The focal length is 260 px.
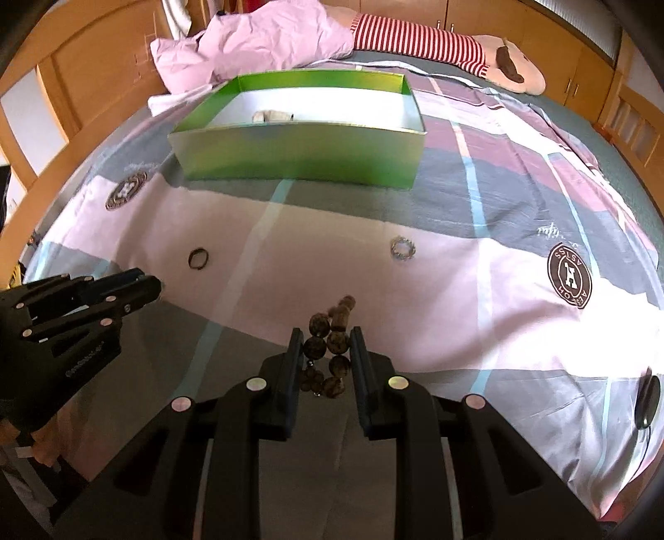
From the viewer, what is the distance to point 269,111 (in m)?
0.305

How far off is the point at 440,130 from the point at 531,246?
233 mm

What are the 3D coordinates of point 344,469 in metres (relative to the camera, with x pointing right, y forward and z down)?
(0.010, 0.129, 0.129)

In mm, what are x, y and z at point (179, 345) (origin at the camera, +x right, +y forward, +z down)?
(-120, 174, 60)

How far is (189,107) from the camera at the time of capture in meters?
0.382

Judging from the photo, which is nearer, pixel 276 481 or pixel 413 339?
pixel 276 481

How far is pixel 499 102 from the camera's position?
0.434 meters

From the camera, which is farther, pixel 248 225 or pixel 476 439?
pixel 248 225

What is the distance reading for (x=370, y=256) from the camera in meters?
0.214

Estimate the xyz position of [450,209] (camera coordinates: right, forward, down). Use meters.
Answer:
(0.128, 0.242, -0.064)

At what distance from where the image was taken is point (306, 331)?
182 millimetres

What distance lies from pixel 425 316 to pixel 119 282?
0.231m

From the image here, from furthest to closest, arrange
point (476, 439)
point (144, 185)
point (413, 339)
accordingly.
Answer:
point (144, 185) > point (413, 339) > point (476, 439)

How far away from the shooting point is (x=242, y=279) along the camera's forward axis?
20.6 centimetres

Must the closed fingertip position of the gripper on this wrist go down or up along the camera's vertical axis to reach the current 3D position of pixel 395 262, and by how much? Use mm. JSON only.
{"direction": "up", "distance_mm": 43}

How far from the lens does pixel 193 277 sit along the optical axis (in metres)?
0.207

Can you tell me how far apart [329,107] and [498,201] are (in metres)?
0.293

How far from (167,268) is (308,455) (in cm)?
20.4

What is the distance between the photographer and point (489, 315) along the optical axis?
18.1cm

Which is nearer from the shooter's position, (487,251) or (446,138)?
(487,251)

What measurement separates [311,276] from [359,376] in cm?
12.9

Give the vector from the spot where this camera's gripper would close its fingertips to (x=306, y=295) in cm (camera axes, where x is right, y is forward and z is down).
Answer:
(-1.8, 6.8, -1.7)

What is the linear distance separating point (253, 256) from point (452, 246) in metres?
0.181

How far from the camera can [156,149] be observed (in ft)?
1.097

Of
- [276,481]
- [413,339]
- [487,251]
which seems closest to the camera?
[276,481]

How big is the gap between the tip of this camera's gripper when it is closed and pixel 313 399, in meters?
0.058

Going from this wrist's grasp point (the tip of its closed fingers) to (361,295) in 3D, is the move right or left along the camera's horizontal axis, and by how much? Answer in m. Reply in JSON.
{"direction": "right", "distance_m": 0.025}
